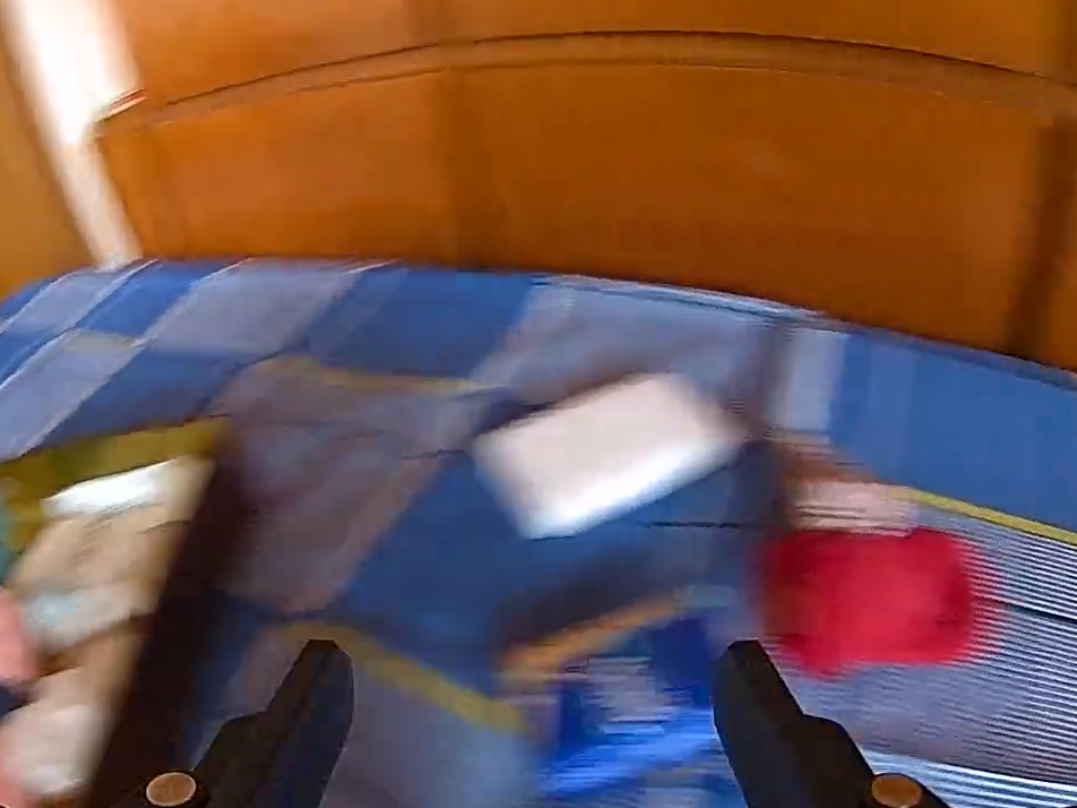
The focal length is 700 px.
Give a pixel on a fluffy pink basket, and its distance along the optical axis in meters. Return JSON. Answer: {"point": null, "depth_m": null}
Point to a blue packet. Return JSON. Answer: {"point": [626, 731]}
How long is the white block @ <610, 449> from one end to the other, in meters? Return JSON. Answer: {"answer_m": 0.109}
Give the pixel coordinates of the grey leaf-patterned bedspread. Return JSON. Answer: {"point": null}
